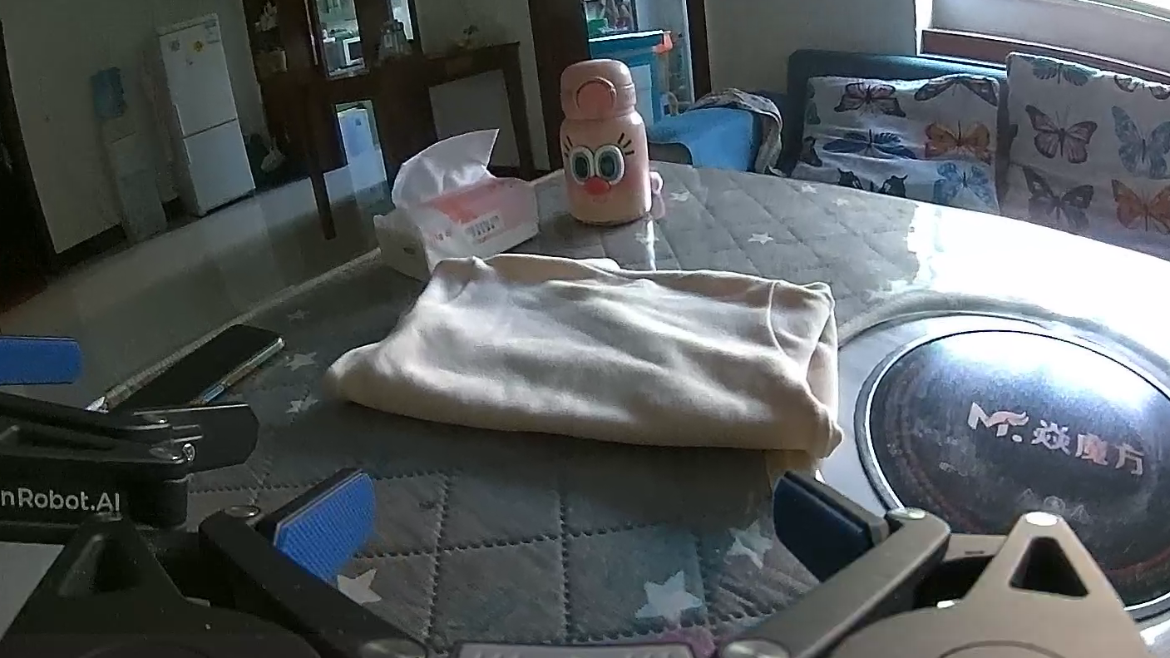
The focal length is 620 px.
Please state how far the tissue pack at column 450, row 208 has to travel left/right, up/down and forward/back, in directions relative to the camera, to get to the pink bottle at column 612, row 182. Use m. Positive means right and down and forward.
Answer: [+0.139, -0.033, +0.052]
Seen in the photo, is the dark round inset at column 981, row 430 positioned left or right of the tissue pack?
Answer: right
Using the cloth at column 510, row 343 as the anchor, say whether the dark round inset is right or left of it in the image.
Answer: right
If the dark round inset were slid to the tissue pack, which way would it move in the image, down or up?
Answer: up
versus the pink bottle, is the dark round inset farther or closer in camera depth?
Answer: closer
